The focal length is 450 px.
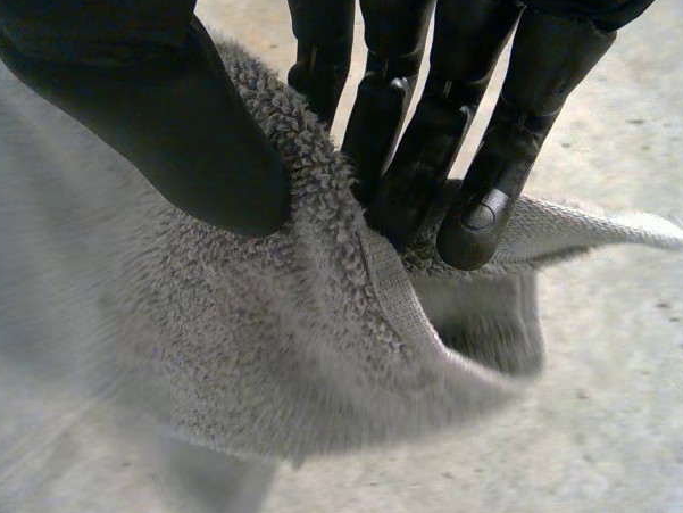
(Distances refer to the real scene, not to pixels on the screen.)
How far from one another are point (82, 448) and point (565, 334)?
66.8cm

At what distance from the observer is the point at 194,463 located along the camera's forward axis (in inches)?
22.46

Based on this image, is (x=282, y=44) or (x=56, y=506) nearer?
(x=56, y=506)

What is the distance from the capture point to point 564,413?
59.5cm

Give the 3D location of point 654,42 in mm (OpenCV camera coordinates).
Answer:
(567, -388, 821)

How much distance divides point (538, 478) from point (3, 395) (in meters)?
0.71

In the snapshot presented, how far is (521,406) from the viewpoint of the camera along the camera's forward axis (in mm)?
596

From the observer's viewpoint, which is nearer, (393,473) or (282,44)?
(393,473)

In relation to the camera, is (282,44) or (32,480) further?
(282,44)

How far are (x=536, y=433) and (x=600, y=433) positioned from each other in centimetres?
8.4

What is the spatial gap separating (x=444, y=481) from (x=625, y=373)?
288 mm

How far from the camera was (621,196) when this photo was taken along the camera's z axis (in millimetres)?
710

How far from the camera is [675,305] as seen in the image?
0.64m

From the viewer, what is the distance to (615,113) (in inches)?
30.04

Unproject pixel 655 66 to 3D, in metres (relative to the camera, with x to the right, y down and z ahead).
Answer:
(0.555, -0.336, 0.800)

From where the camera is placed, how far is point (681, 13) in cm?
85.0

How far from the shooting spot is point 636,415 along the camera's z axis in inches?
23.47

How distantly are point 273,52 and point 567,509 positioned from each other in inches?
32.00

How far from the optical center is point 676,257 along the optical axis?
666 mm

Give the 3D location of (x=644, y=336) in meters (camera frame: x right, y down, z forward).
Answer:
(0.423, 0.111, 0.629)

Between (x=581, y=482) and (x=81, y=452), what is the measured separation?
0.65 m
